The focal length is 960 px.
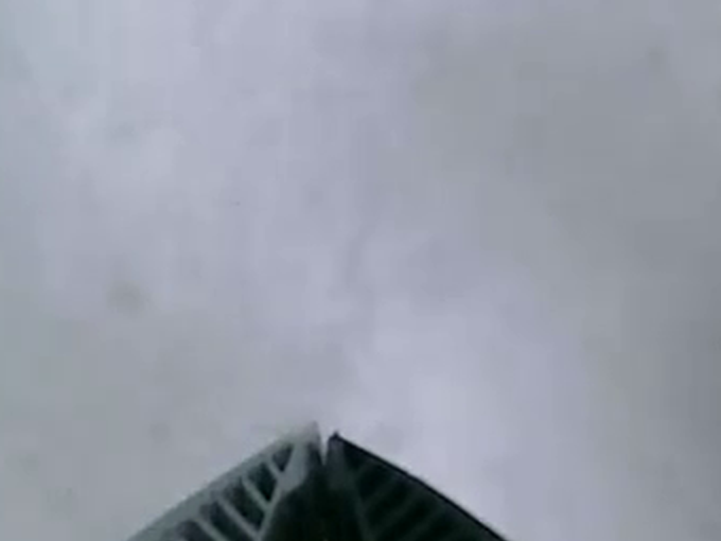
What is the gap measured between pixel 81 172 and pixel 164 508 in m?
0.062

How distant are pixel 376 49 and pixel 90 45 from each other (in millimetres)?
53

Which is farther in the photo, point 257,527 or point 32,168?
point 32,168

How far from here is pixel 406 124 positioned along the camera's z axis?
0.548 ft

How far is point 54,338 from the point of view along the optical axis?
17.3cm

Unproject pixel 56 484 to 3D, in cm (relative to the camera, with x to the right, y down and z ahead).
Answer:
(-5.4, 3.8, 17.0)

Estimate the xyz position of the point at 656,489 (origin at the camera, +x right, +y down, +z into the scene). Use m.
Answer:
(0.048, 0.036, 0.155)

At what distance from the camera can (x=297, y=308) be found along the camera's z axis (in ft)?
0.547

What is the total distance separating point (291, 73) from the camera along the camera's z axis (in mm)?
171

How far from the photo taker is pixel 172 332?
0.170m

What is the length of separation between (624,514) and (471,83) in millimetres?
77

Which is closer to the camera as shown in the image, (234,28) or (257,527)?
(257,527)

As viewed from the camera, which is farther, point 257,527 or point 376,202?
point 376,202

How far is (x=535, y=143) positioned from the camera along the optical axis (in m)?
0.163

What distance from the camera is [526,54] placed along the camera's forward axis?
0.165m

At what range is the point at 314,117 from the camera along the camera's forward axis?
0.170 meters

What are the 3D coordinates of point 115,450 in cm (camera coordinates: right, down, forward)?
(-4.3, 3.2, 16.9)

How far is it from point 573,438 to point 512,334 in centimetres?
2.0

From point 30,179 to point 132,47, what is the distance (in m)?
0.030

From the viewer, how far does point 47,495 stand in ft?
0.558

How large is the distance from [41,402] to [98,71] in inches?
2.38
